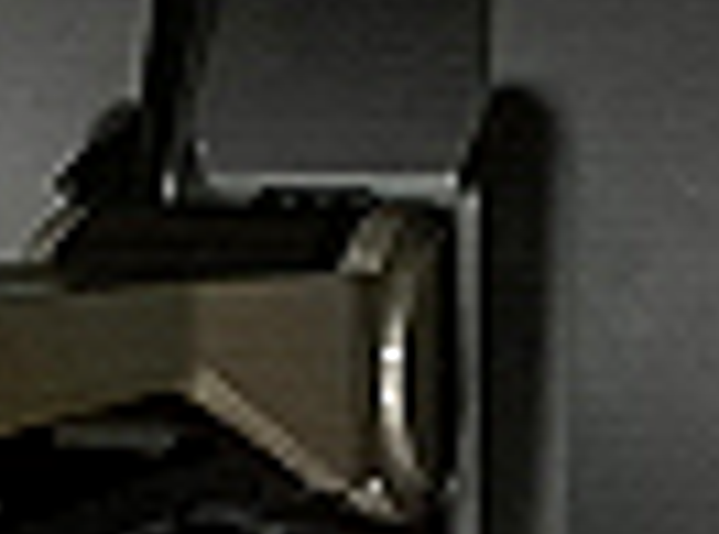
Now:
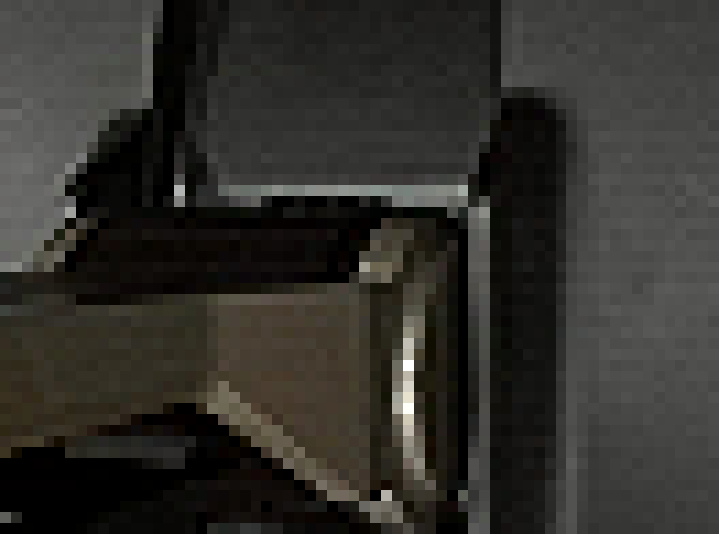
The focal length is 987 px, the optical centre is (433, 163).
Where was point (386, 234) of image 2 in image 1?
[375, 223]
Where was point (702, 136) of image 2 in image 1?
[687, 133]
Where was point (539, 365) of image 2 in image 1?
[514, 353]
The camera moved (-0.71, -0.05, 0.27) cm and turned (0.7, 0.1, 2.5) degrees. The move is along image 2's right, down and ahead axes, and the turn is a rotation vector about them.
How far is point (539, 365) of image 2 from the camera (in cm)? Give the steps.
Match in image 1: (514, 353)
Lens distortion: small
Corrected for the turn = (514, 353) rotated by (-0.7, -0.1, -2.5) degrees = (521, 362)
Parallax in x = 521 - 539 = -18 px
Pixels from centre = 521 - 433 = 88 px
Depth = (focal length * move right - pixels from centre * move ahead) / parallax = (987 * (-0.71) - 88 * 0.27) / (-18) = (-700.77 - 23.76) / (-18) = -724.53 / (-18) = 40.3 cm
